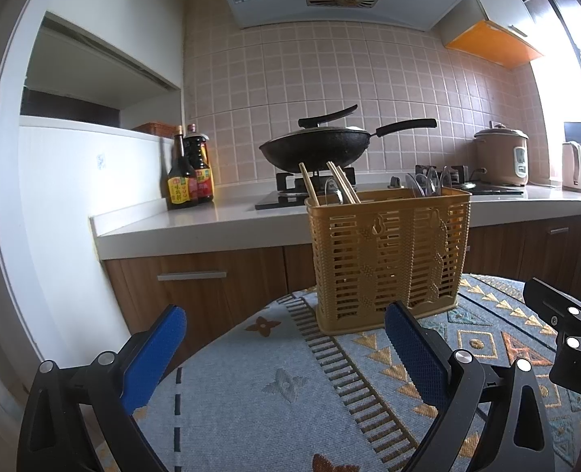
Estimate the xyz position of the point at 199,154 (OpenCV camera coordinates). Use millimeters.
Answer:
(-319, -289, 806)

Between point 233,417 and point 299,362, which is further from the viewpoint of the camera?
point 299,362

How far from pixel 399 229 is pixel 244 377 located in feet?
0.693

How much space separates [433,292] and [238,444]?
257 mm

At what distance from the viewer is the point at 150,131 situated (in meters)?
0.714

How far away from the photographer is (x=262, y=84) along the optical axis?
870 mm

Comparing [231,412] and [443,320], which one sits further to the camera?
[443,320]

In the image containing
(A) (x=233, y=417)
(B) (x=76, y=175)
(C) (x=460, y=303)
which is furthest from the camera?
(B) (x=76, y=175)

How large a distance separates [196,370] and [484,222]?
54.6cm

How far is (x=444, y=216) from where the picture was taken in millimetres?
227

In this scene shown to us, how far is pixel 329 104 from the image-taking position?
89.3cm

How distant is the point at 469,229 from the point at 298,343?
0.402 m

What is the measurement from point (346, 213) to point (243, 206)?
1.273ft

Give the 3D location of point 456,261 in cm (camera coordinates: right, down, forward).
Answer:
(19.7, 3.0, 24.7)

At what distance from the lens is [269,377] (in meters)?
0.213

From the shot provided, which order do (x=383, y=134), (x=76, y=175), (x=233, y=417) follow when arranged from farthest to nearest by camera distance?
1. (x=383, y=134)
2. (x=76, y=175)
3. (x=233, y=417)

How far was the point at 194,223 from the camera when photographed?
1.346 ft

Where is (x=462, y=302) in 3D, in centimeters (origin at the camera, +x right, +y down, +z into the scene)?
(23.3, 8.9, 27.0)

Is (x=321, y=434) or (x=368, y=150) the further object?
(x=368, y=150)

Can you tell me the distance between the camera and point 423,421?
134 mm

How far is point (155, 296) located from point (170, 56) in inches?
35.72

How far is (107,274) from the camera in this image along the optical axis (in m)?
0.439

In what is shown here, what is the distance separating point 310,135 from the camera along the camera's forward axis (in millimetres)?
541
